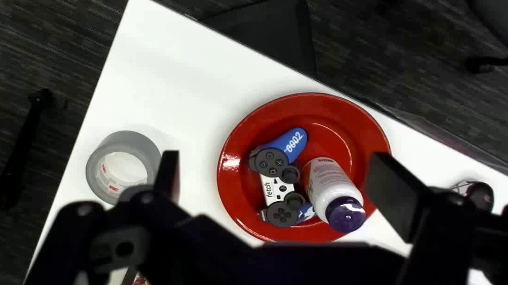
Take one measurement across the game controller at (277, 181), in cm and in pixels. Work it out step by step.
Physical size ≈ 13.8 cm
Edges: (276, 226), (278, 137)
Size in pixels = √((278 − 276)² + (226 − 137)²) = 89 px
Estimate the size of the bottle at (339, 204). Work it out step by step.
Physical size ≈ 12.0 cm
Edges: (307, 163), (357, 228)
Size in pixels = √((357 − 307)² + (228 − 163)²) = 82 px
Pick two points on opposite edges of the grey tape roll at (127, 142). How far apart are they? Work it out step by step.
Physical size ≈ 10.9 cm
Edges: (88, 182), (155, 146)
Size in pixels = √((155 − 88)² + (182 − 146)²) = 76 px
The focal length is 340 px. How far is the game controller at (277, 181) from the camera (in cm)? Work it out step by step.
Distance = focal length × physical size / size in pixels = 340 × 13.8 / 89 = 52.7 cm
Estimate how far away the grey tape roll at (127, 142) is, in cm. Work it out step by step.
Distance = focal length × physical size / size in pixels = 340 × 10.9 / 76 = 48.8 cm
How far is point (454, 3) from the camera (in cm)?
122.1
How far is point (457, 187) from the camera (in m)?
0.541
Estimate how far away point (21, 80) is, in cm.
127.4
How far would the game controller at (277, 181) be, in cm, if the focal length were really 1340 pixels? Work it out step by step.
Distance = focal length × physical size / size in pixels = 1340 × 13.8 / 89 = 207.8 cm
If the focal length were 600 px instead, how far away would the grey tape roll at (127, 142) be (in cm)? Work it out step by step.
Distance = focal length × physical size / size in pixels = 600 × 10.9 / 76 = 86.1 cm
